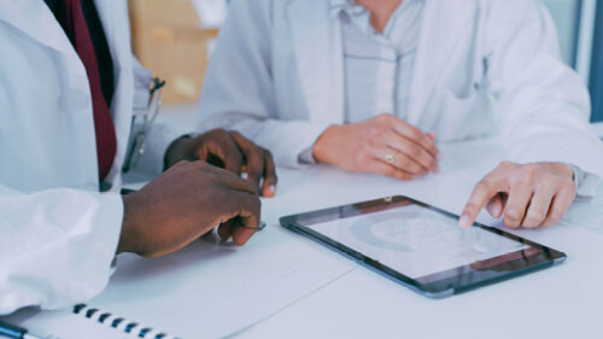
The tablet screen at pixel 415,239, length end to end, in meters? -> 0.221 meters
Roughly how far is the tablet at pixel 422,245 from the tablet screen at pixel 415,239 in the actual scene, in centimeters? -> 1.8 centimeters
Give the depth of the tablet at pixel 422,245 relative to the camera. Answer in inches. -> 34.9 inches
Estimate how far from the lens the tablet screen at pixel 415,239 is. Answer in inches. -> 35.6 inches
